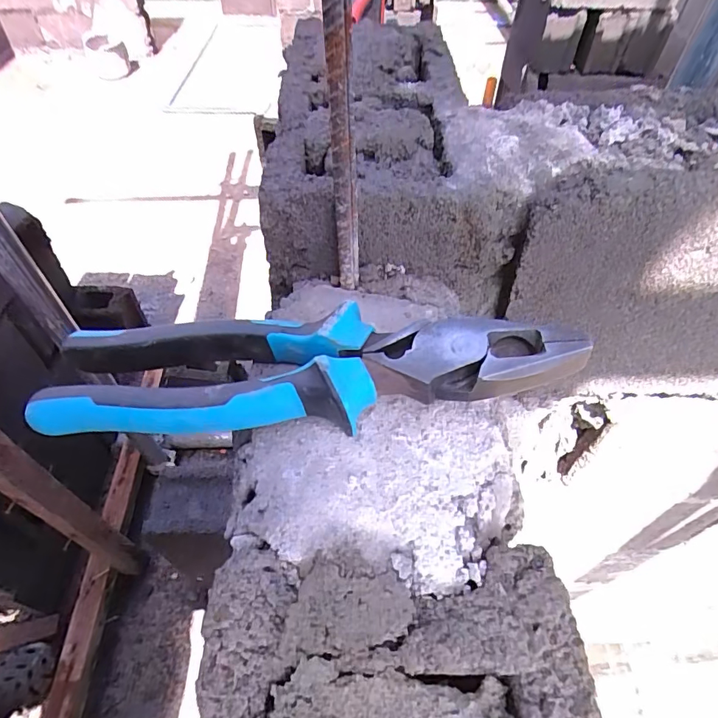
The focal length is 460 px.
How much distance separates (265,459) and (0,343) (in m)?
1.001

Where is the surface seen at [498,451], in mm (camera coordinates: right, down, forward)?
(57, 38, 188)

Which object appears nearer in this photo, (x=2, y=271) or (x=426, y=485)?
(x=426, y=485)

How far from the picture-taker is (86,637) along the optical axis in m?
0.924

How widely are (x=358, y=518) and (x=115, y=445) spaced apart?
126.6 centimetres

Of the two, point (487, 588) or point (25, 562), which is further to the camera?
point (25, 562)

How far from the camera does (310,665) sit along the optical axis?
0.461 ft

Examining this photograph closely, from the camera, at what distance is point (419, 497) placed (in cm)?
17.4

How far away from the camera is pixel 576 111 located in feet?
0.908

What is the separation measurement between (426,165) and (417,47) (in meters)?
0.154

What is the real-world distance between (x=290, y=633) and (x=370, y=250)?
0.582ft

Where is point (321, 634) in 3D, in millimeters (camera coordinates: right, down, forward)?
(-12, 87, 146)

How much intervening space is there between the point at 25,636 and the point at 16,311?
0.693 meters

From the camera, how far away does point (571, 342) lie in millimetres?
177

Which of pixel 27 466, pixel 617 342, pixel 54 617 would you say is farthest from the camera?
pixel 54 617

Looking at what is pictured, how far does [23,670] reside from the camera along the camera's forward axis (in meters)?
0.941

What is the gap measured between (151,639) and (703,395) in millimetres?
1143

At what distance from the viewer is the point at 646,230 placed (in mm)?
251

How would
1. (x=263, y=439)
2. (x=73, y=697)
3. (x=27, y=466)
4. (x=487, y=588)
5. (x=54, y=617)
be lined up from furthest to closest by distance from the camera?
(x=54, y=617) → (x=73, y=697) → (x=27, y=466) → (x=263, y=439) → (x=487, y=588)

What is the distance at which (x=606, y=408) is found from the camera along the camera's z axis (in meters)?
0.401

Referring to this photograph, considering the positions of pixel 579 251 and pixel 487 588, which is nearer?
pixel 487 588

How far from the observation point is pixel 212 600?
152 millimetres

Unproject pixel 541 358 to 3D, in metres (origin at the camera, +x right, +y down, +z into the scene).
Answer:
(0.069, 0.000, 0.174)
